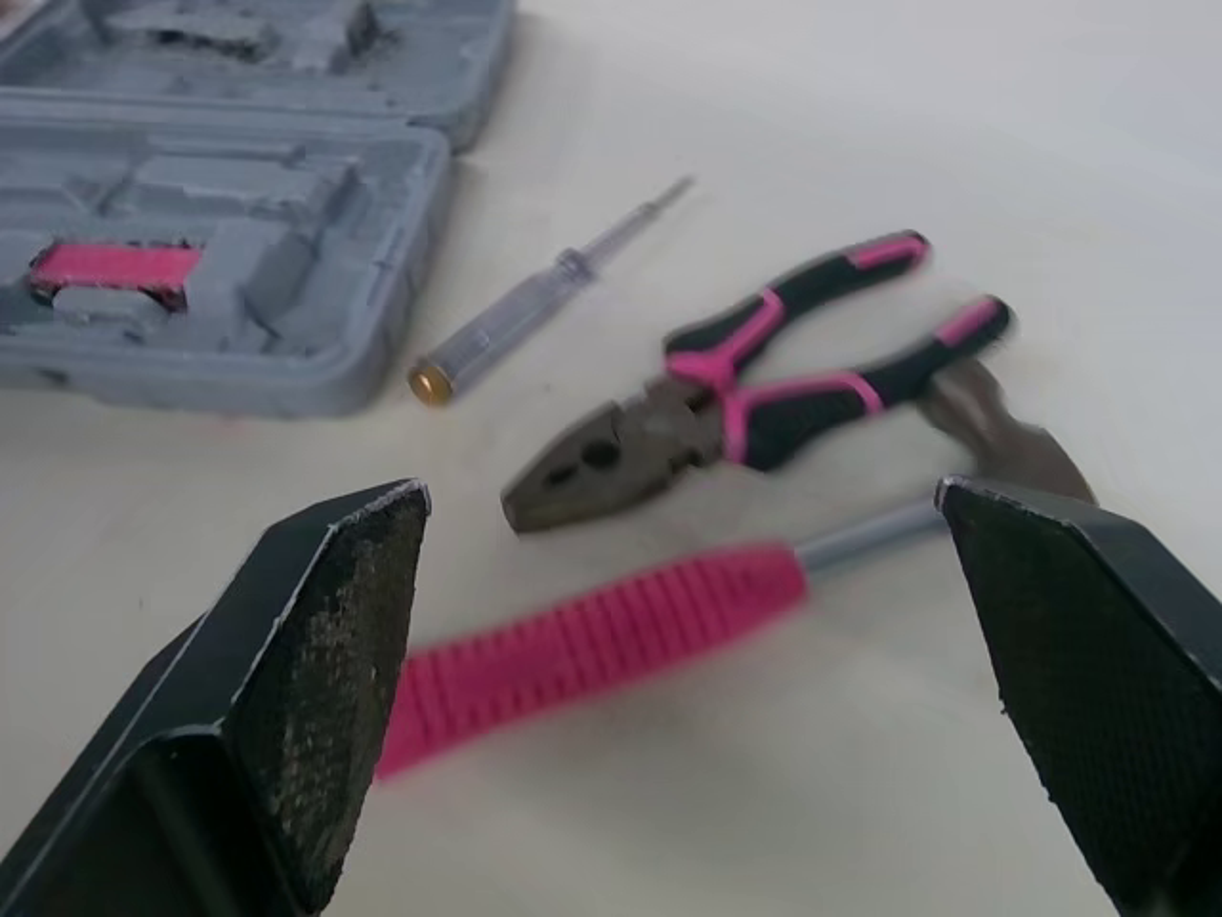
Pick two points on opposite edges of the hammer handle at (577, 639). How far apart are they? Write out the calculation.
Actual size ≈ 2.2 cm
Opposite edges: (563, 602), (599, 695)
Apparent size = √((599 − 563)² + (695 − 602)²) = 100 px
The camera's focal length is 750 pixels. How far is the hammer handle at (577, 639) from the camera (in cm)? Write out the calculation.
Distance = focal length × actual size ÷ apparent size = 750 × 2.2 ÷ 100 = 16.5 cm
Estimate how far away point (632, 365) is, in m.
0.225
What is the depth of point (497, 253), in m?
0.256
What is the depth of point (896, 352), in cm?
22.7
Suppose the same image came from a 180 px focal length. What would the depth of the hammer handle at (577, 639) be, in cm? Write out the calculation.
Distance = focal length × actual size ÷ apparent size = 180 × 2.2 ÷ 100 = 4.0 cm
